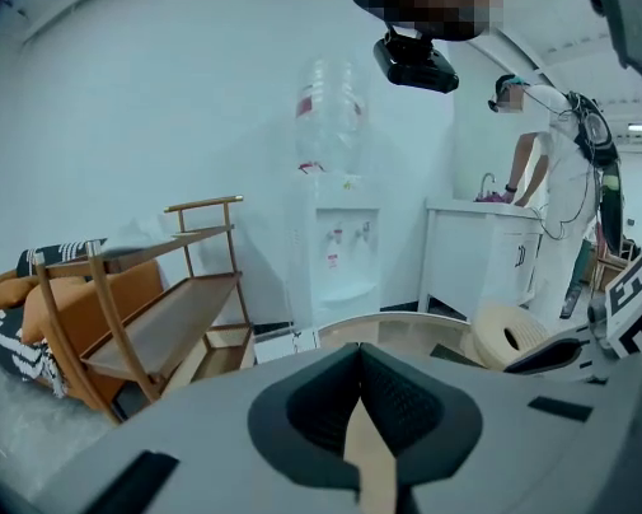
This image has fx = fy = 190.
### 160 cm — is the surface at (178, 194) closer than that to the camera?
Yes.

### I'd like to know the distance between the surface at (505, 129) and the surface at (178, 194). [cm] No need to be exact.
259 cm.

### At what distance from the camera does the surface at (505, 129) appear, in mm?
1065 mm.

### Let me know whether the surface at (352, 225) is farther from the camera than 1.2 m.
No.

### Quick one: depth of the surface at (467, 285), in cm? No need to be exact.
83 cm.

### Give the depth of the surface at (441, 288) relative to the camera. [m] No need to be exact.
1.02 m.

